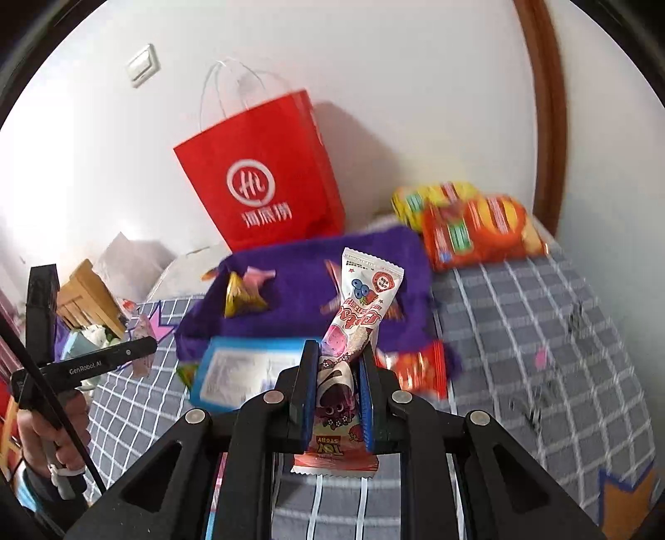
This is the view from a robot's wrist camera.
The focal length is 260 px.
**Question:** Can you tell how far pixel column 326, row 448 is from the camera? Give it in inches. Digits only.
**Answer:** 3.3

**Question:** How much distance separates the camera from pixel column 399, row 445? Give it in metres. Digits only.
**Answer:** 0.062

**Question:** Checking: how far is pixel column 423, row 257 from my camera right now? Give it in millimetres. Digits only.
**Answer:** 314

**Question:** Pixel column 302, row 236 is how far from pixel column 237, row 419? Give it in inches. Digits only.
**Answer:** 15.7

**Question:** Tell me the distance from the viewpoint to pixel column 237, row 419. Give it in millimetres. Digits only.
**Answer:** 62

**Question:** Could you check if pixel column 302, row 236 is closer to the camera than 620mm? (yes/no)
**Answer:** Yes

